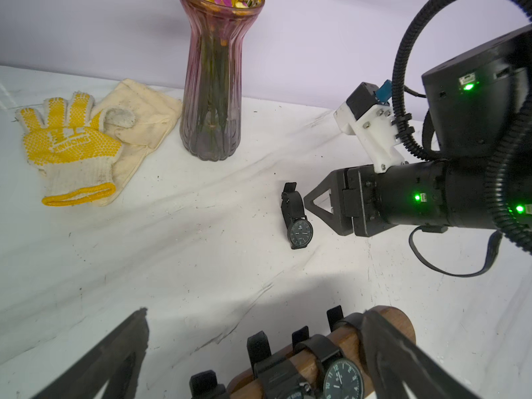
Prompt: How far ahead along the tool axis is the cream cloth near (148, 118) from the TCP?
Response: 34.9 cm

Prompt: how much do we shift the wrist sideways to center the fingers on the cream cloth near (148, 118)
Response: left by 19.3 cm

